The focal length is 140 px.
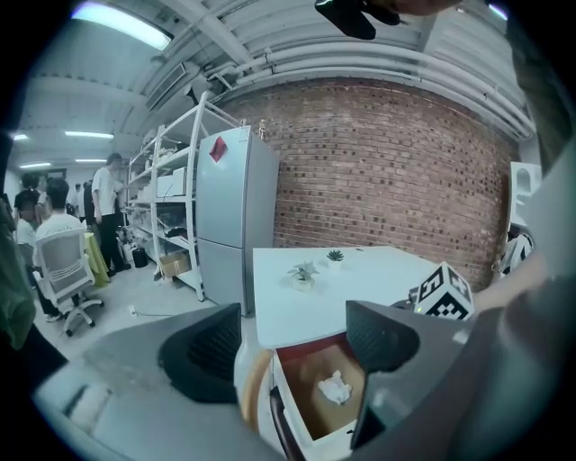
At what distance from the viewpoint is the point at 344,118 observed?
1.02m

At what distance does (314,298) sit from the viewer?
1.248 feet

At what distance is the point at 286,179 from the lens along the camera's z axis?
132.3cm

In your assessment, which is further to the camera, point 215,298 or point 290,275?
point 215,298

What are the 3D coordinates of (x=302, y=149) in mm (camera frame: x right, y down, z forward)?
(120, -828, 1210)

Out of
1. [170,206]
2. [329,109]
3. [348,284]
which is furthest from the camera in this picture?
[170,206]

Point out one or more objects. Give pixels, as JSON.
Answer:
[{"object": "paper ball", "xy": [336, 389]}, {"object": "drawer", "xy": [298, 409]}]

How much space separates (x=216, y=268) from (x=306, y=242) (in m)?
0.88

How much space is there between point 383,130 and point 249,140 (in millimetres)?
1185

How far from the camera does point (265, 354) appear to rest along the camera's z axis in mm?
250

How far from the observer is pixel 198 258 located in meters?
1.12

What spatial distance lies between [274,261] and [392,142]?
1.42 meters

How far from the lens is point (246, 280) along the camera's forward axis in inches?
39.58

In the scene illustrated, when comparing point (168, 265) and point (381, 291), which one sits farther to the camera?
point (168, 265)

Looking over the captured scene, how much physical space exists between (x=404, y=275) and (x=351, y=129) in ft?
4.19

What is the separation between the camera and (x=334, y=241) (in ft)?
4.18

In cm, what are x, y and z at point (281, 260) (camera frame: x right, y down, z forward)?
(-4.5, 13.4, 64.4)

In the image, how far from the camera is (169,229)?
1.60m
